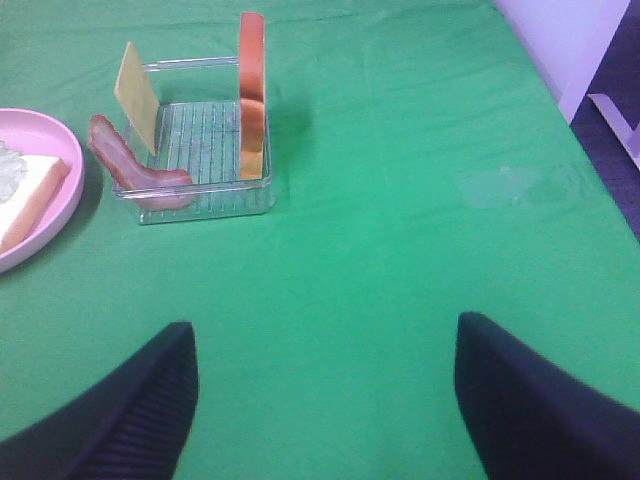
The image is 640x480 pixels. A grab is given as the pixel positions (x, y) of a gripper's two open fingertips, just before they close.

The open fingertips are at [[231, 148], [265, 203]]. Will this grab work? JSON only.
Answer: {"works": false, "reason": "finger_hits_object"}

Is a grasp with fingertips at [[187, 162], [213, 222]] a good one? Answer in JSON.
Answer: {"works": true}

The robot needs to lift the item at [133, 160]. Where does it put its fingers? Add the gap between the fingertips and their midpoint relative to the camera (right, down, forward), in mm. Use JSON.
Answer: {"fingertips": [[194, 222], [197, 163]], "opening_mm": 73, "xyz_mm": [-114, -28, 461]}

